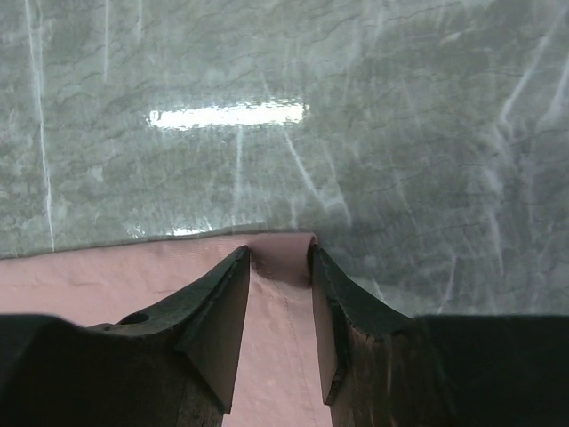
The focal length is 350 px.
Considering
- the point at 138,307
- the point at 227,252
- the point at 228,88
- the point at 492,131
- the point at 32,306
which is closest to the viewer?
the point at 492,131

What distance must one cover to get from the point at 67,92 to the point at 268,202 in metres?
0.112

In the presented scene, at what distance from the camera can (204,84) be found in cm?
14.3

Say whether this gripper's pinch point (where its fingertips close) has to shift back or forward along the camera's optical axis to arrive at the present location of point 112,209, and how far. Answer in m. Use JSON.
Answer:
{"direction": "forward", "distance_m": 0.031}

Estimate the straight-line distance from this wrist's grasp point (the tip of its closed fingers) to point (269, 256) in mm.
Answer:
8

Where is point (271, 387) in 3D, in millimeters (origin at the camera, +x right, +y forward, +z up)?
(-10, 182, -92)

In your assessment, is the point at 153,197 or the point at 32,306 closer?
the point at 153,197

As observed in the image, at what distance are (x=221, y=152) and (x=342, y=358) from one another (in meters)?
0.107

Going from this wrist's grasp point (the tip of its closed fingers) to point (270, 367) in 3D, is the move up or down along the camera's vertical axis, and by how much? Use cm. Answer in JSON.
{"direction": "down", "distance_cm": 6.2}

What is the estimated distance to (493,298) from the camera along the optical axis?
13.3 cm

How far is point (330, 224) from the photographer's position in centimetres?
14.5

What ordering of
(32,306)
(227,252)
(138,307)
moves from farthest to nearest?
(32,306), (138,307), (227,252)

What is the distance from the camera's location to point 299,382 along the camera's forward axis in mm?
176

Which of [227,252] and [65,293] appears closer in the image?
[227,252]

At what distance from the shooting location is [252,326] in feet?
0.570

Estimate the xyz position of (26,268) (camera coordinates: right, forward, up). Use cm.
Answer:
(-16.7, 21.8, -3.6)

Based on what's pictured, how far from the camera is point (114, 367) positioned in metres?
0.047

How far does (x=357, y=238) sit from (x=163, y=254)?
0.326 ft

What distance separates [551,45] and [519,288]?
82 millimetres

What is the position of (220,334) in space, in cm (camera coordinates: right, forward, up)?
(-1.9, 9.6, -3.4)

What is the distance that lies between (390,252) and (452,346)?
4.37 inches

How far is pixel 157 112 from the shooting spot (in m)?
0.154

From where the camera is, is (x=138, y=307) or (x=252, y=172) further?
(x=138, y=307)

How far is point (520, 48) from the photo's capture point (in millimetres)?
106

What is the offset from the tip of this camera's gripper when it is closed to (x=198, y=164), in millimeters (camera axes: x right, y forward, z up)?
(-36, 6, 40)

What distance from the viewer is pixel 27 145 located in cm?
18.6
